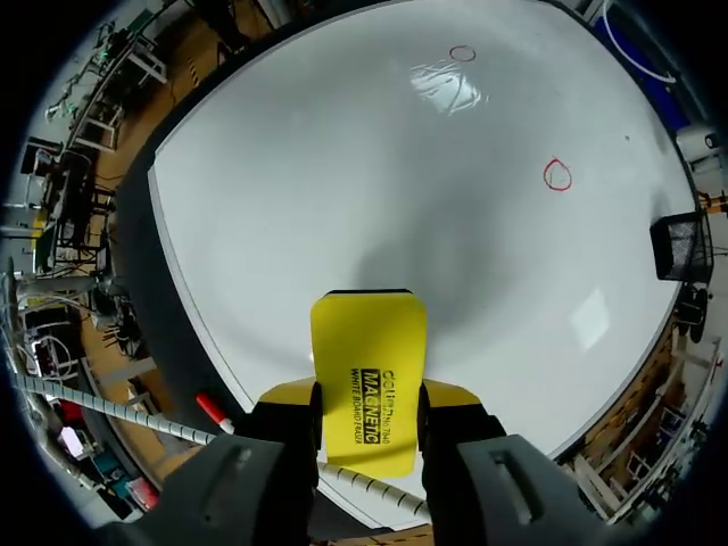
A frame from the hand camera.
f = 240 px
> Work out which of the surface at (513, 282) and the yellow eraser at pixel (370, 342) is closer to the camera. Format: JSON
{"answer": "yellow eraser at pixel (370, 342)"}
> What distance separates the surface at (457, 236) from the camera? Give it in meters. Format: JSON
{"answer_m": 0.160}
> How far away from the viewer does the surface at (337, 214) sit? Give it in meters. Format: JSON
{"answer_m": 0.168}
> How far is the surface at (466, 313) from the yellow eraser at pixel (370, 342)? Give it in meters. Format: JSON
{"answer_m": 0.099}
